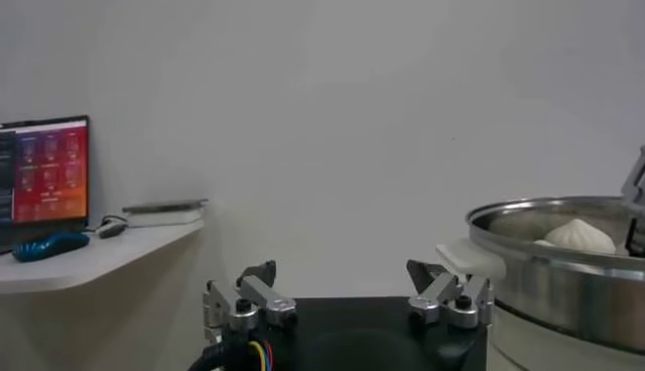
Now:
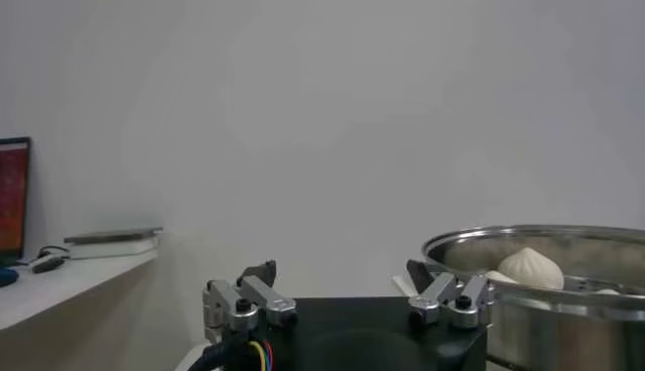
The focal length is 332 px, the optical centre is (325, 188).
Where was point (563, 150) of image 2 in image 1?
[621, 118]
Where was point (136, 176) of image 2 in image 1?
[183, 151]
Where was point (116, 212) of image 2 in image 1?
[166, 184]
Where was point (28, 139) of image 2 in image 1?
[87, 117]
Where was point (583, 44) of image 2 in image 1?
out of view
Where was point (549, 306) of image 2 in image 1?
[602, 271]
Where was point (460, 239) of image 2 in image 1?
[505, 210]
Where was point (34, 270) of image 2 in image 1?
[100, 236]
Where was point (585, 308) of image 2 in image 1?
[641, 274]
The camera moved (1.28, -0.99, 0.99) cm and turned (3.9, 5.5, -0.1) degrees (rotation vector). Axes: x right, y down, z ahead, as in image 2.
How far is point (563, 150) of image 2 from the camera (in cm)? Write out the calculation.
In image 1: (621, 118)
Lens distortion: small
With the camera's turn undone = (621, 118) rotated by (-3.9, -5.5, 0.1) degrees = (565, 146)
Disparity in y = 146 - 150 = -4 px, too small to triangulate
Depth by eye ≈ 65.6 cm
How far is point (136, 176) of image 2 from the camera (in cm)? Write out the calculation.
In image 1: (183, 151)
Lens distortion: small
With the camera's turn undone = (183, 151) rotated by (-3.9, -5.5, 0.1) degrees = (145, 172)
Disparity in x = 145 - 136 = 9 px, too small to triangulate
Depth by eye ≈ 66.0 cm
